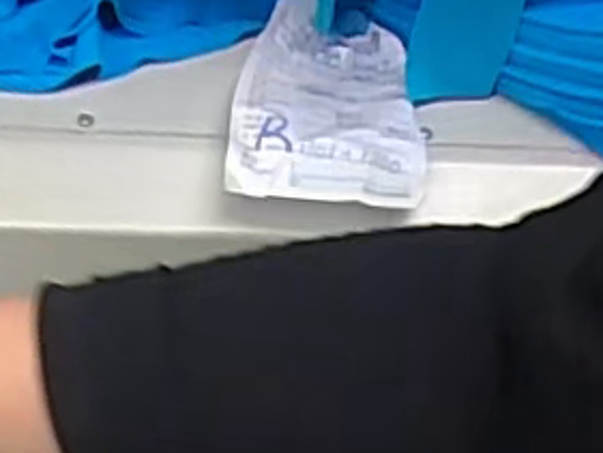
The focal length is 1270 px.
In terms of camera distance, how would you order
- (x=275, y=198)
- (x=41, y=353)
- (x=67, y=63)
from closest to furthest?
(x=41, y=353) < (x=275, y=198) < (x=67, y=63)

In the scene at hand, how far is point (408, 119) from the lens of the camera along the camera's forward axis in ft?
1.726

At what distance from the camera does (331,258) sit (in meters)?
0.448

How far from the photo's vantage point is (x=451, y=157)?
51.8cm

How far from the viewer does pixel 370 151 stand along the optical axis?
49.4 centimetres

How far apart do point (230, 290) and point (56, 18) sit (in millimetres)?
164

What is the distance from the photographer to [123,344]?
440 mm

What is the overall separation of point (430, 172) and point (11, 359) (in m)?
0.175

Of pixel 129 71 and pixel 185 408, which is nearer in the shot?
pixel 185 408

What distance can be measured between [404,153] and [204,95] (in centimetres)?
9.2

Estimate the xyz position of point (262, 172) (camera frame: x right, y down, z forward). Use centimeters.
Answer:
(-1.5, -2.0, 48.1)

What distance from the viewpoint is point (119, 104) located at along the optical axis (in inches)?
20.57

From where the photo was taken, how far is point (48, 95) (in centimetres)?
52.2

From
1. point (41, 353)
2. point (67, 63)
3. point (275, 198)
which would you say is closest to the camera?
point (41, 353)

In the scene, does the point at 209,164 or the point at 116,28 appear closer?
the point at 209,164

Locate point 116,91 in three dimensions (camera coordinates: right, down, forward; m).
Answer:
(-0.077, -0.056, 0.532)

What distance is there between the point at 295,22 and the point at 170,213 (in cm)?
10.5

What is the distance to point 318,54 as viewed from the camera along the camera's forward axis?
0.551 metres

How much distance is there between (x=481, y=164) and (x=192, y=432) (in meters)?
0.170

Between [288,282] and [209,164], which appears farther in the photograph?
[209,164]

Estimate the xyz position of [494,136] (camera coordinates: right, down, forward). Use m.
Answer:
(0.080, -0.037, 0.529)

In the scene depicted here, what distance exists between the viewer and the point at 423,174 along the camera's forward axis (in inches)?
19.18

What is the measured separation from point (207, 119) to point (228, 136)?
0.045ft
